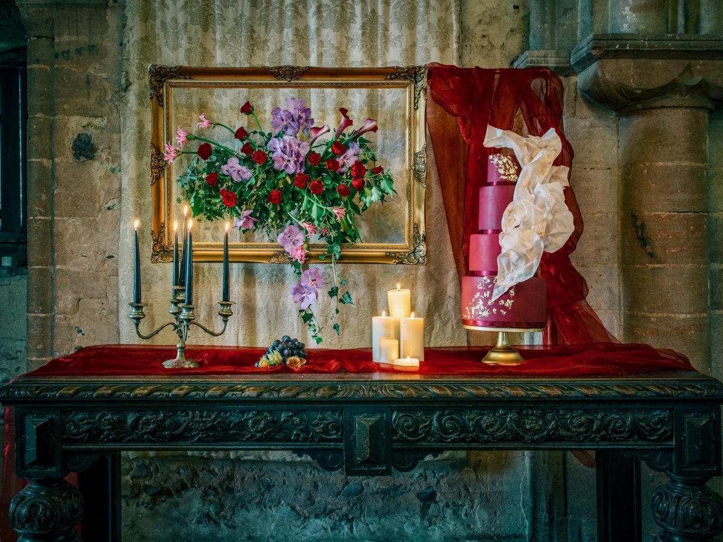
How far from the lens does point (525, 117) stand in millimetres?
2718

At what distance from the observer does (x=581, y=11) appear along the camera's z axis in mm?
2885

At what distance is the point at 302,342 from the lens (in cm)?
302

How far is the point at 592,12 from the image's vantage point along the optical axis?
2.80 meters

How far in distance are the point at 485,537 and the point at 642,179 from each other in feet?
6.57

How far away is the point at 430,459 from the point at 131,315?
1742mm

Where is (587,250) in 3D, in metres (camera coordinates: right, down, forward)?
(1.16, -0.11, 2.96)

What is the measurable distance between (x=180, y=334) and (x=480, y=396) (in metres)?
1.12

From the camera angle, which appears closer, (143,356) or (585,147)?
(143,356)

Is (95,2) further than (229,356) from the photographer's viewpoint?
Yes

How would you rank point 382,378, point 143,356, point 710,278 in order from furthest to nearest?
1. point 710,278
2. point 143,356
3. point 382,378

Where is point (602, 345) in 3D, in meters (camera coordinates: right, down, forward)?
(1.00, 0.31, 2.40)

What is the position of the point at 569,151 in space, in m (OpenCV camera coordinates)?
(0.96, -0.55, 2.66)

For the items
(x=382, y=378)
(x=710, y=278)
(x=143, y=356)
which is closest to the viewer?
(x=382, y=378)

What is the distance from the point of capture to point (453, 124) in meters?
2.85

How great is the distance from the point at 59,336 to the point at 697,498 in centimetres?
295

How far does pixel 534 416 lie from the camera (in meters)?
1.89

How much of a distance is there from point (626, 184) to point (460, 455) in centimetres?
163

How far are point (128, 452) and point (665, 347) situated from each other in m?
2.75

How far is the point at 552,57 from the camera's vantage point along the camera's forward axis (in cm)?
287

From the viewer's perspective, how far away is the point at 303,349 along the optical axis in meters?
2.31

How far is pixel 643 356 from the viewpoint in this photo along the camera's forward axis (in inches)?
85.6
